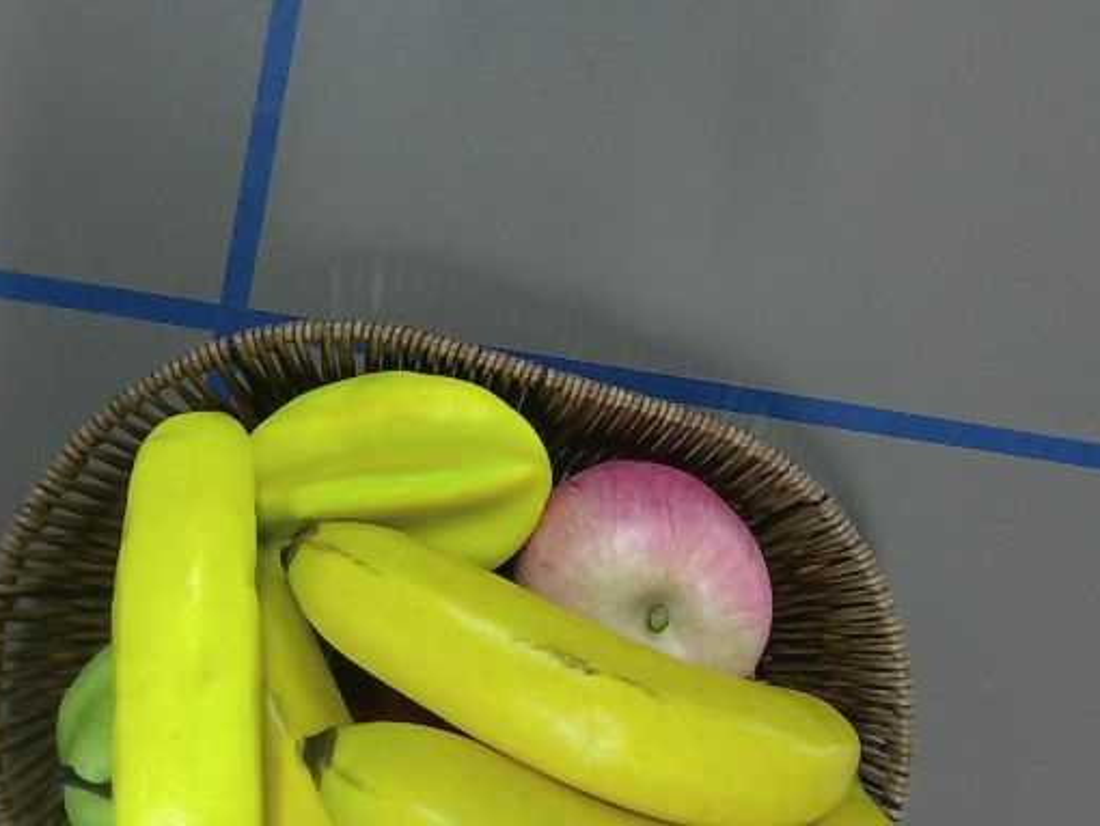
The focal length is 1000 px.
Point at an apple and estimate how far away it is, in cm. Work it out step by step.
Pixel: (633, 546)
Edges: (547, 501), (771, 609)
Apparent span = sqrt((771 - 547)^2 + (609 - 501)^2) = 249 px
Real span: about 7.7 cm
Distance = focal length * real span / apparent span = 1000 * 7.7 / 249 = 30.9 cm
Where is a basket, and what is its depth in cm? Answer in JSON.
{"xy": [835, 648], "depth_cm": 35.4}
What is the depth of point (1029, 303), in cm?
39.8
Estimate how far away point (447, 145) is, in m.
0.37
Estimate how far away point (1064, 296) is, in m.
0.40
